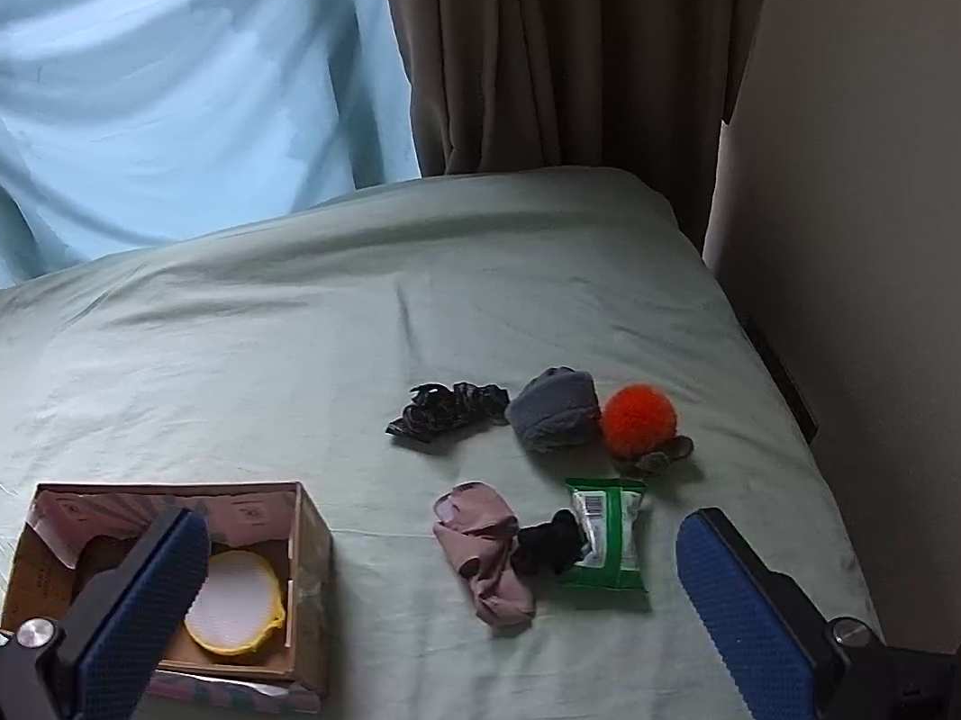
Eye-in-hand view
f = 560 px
### Could a parallel gripper set to 13 centimetres close around the grey cloth at (557, 409)? Return a boolean.
True

### What is the depth value of the cardboard box? A rough figure will do. Tell me briefly.
From where the picture was taken, the cardboard box is about 49 centimetres away.

